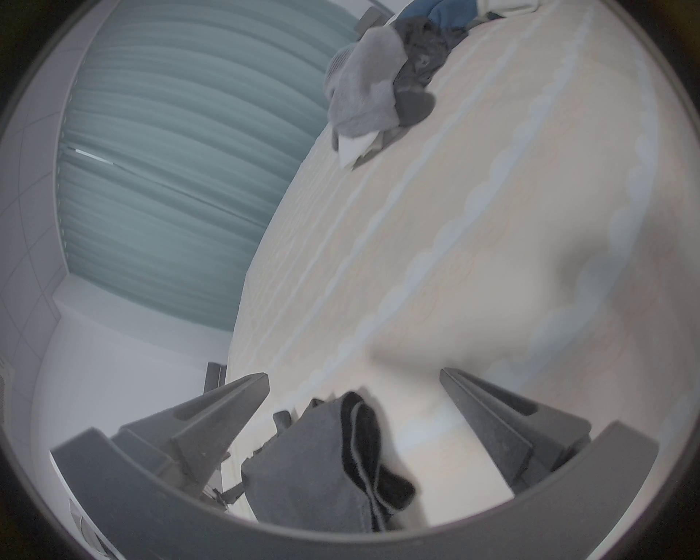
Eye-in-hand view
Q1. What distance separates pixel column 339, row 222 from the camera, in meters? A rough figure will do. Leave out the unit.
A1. 0.23

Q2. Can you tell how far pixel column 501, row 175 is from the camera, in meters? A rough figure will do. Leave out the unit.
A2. 0.08

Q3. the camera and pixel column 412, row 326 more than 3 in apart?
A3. yes

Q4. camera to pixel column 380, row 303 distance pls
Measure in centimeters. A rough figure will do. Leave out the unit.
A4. 13

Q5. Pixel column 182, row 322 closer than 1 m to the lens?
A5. no

